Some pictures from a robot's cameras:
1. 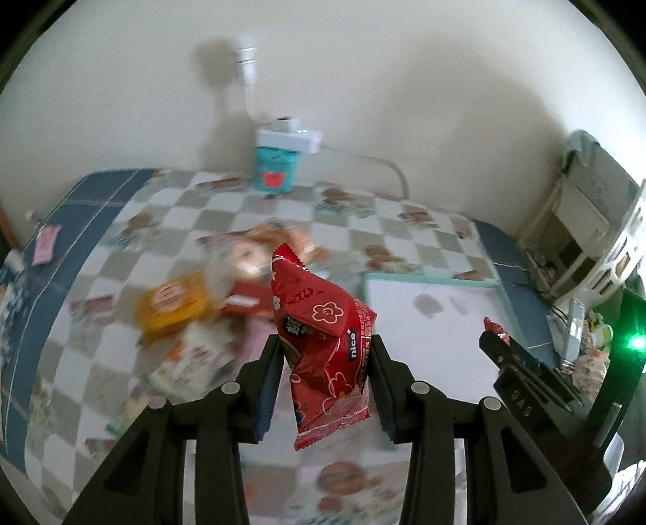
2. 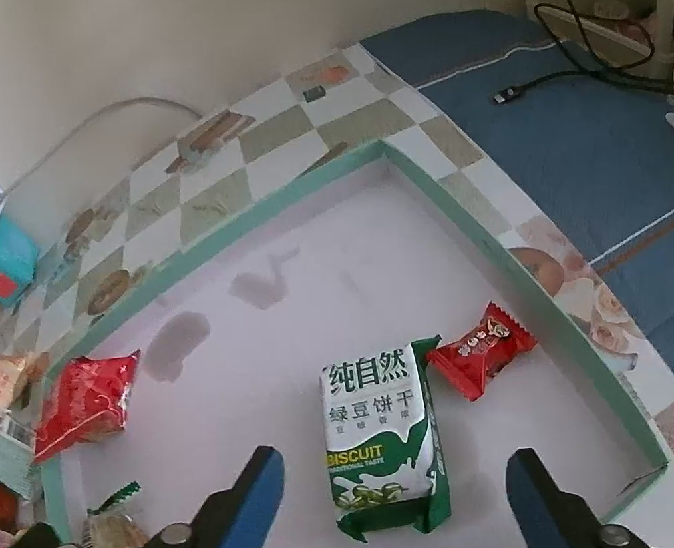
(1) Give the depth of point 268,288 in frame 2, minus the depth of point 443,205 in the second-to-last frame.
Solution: -34.6 centimeters
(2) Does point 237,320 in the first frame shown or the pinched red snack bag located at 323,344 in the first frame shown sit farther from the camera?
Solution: point 237,320 in the first frame shown
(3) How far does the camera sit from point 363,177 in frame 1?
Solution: ~53.9 centimeters
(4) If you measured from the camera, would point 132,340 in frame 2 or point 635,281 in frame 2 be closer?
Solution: point 635,281 in frame 2
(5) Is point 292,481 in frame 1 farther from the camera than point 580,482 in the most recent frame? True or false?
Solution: true
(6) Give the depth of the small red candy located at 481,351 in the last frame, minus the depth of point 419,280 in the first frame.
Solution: -20.4 centimeters
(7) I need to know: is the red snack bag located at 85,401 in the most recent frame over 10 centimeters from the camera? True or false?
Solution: true
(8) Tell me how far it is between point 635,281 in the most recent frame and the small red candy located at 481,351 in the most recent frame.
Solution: ~9.6 centimeters
